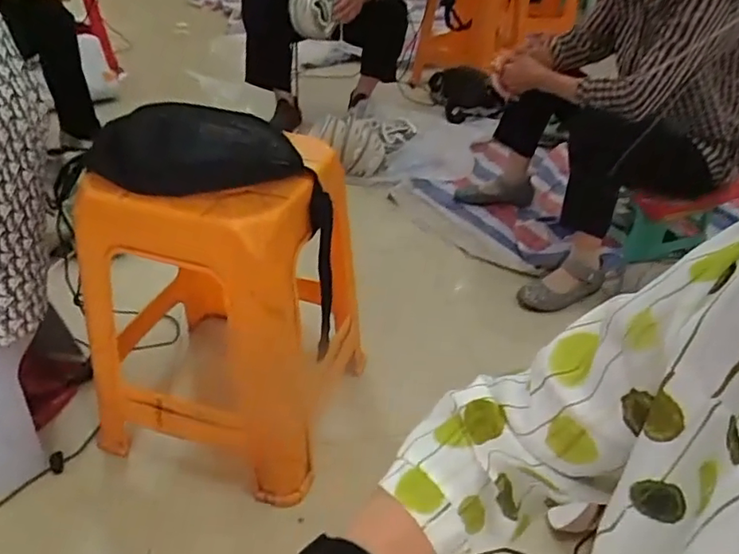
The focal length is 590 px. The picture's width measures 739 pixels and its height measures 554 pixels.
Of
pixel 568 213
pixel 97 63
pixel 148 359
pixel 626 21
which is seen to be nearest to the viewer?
pixel 148 359

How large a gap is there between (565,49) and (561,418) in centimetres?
129.3

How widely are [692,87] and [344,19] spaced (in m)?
1.105

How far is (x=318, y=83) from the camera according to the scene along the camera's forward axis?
9.160 feet

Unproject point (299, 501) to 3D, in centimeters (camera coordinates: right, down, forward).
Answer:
(-11.1, 35.5, 93.1)

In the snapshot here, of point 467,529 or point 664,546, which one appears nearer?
point 664,546

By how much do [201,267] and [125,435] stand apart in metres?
0.391

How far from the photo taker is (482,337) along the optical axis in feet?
4.579

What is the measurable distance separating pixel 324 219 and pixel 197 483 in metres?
0.494

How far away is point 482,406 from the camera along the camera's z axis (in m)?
0.389

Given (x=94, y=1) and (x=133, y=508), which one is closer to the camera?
(x=133, y=508)

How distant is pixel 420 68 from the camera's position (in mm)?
2634

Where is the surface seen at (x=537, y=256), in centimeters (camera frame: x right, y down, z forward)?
(43.0, -5.2, 151.2)

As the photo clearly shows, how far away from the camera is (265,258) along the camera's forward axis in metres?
0.719

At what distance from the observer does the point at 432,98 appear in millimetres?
2456

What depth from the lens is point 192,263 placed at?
74.4 cm

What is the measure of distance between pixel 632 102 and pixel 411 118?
3.388 feet

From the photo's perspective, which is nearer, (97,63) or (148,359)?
(148,359)

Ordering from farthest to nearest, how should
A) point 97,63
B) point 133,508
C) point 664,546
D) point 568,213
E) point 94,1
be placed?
point 94,1
point 97,63
point 568,213
point 133,508
point 664,546

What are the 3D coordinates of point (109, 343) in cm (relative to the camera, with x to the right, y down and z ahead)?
(-38.9, 10.0, 88.3)

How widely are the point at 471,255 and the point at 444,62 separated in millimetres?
1522

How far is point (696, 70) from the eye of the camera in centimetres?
119.5

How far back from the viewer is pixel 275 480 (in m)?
0.925
